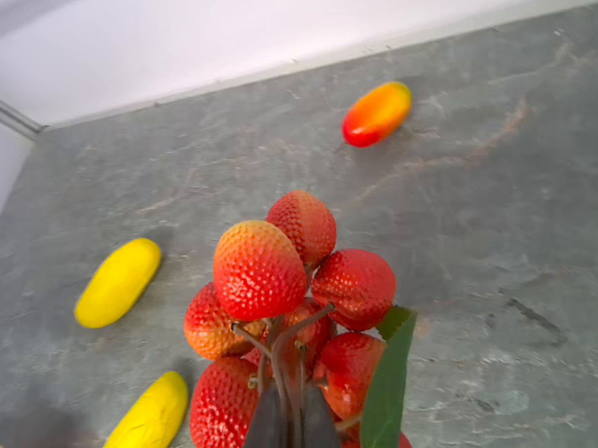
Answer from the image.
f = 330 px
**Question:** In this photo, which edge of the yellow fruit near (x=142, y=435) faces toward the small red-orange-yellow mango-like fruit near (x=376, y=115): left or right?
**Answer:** right

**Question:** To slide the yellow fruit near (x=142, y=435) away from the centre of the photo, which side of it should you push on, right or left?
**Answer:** right

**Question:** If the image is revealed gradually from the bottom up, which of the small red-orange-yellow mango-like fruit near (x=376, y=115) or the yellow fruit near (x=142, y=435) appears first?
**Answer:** the yellow fruit

